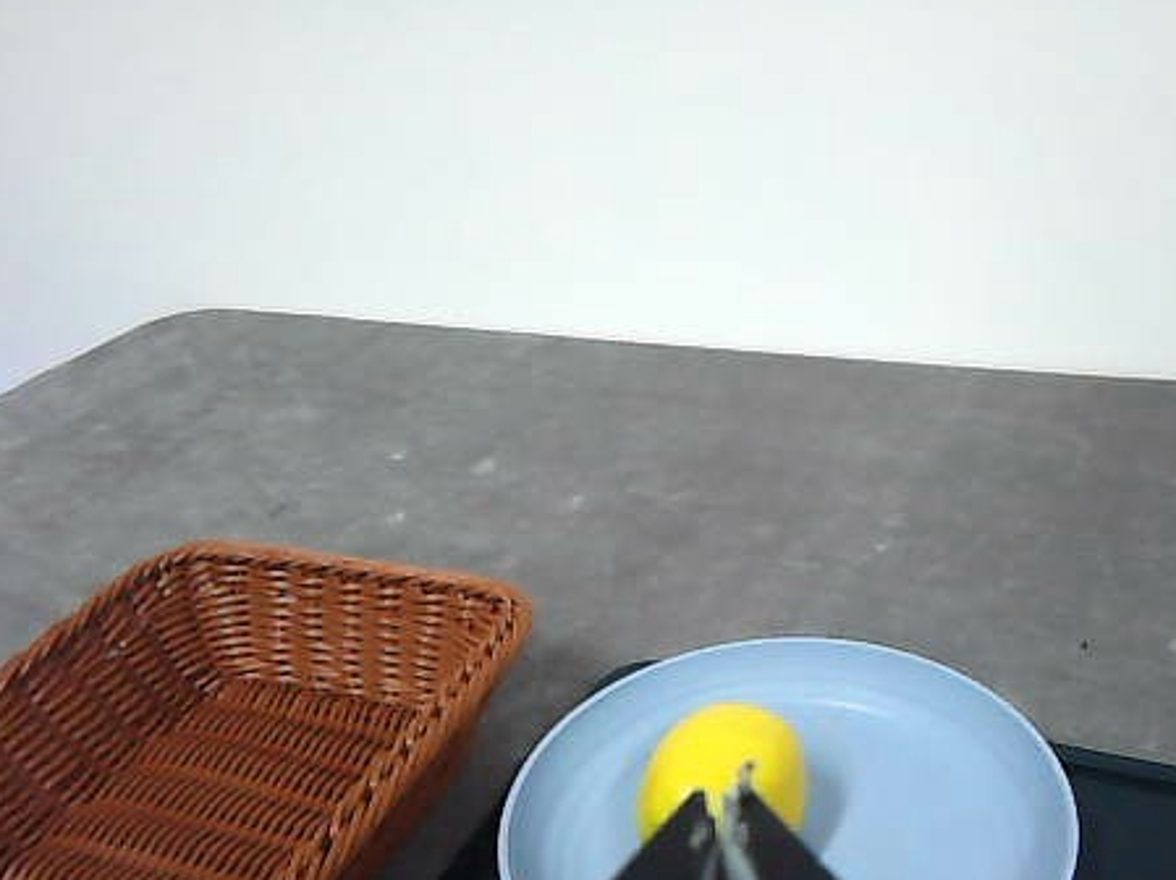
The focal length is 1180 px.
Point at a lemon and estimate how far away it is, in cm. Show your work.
Location: (726, 742)
Endpoints: (649, 772), (803, 761)
Size in the image = sqrt((803 - 649)^2 + (772 - 761)^2) = 154 px
Physical size: about 5.3 cm
Distance from the camera = focal length * physical size / size in the image = 1180 * 5.3 / 154 = 40.6 cm
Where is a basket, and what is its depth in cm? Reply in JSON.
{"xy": [202, 755], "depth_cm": 49.3}
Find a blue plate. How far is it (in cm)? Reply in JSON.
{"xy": [941, 818], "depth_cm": 42.2}
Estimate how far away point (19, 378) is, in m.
1.105
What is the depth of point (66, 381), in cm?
88.2
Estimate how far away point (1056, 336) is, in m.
0.736
